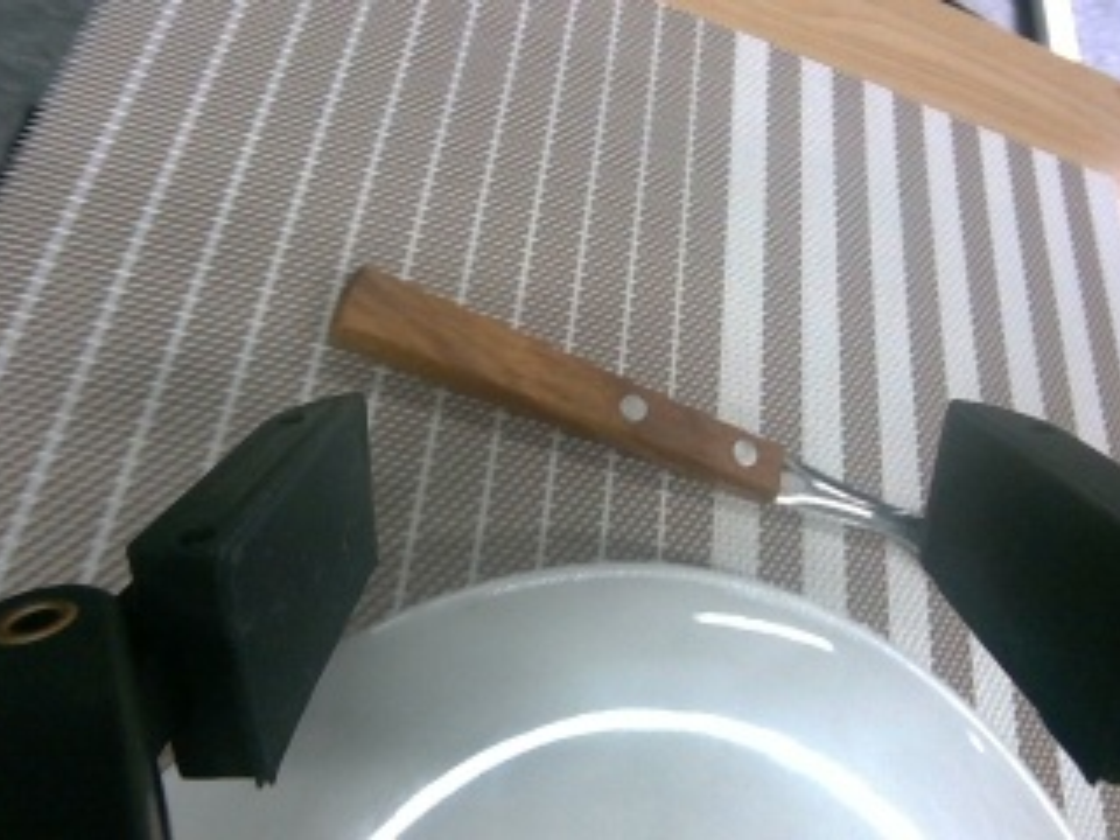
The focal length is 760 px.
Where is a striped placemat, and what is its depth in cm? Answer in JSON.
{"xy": [785, 243], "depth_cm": 20.4}
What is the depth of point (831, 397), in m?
0.190
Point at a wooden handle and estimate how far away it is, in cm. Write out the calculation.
Pixel: (397, 323)
Edge pixels: (344, 301), (777, 480)
Span in the image = sqrt((777 - 344)^2 + (480 - 301)^2) = 469 px
Physical span: about 9.8 cm
Distance = focal length * physical span / span in the image = 760 * 9.8 / 469 = 15.9 cm
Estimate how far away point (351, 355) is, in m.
0.155
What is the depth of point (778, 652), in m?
0.144
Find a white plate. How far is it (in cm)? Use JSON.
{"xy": [593, 701], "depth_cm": 13.7}
